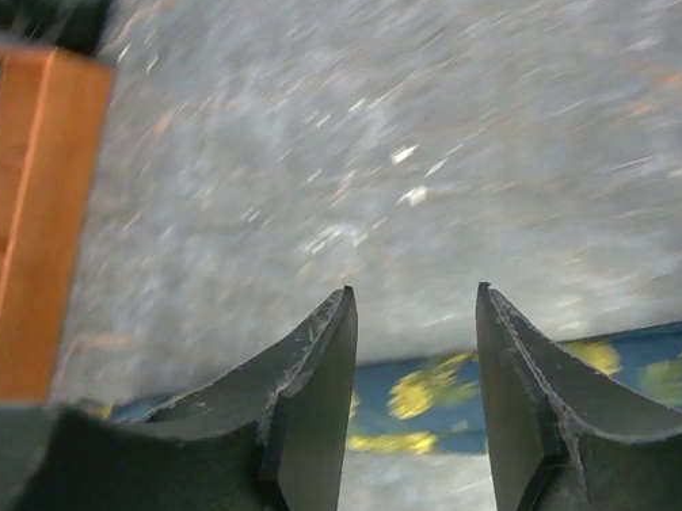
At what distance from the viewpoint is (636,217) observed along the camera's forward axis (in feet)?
0.741

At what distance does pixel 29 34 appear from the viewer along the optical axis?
19.75 inches

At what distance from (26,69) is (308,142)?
31.3 cm

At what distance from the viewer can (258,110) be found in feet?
1.277

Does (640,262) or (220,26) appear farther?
(220,26)

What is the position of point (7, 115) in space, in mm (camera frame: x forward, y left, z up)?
(545, 285, 122)

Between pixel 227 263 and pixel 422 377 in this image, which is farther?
pixel 227 263

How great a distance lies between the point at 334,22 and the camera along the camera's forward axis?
350 millimetres

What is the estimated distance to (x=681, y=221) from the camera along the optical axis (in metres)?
0.214

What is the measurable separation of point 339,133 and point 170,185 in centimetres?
16.5

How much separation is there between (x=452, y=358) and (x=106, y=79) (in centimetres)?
39.9

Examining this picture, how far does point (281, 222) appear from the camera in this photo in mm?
366

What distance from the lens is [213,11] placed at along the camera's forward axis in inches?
17.00

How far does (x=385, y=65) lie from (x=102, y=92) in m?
0.298

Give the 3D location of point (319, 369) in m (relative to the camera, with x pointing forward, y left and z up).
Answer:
(0.096, 0.003, -0.018)

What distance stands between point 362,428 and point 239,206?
0.171 meters

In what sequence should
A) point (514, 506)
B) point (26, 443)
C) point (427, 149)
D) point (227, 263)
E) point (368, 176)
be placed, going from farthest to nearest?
point (227, 263), point (368, 176), point (427, 149), point (514, 506), point (26, 443)

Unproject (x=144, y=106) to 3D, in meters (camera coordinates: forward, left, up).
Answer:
(0.482, 0.152, 0.118)

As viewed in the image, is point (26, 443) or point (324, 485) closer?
point (26, 443)

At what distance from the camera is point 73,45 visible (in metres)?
0.522

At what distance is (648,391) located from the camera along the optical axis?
204 mm

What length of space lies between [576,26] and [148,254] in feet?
1.117

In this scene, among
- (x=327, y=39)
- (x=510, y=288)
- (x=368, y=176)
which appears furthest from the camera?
(x=327, y=39)
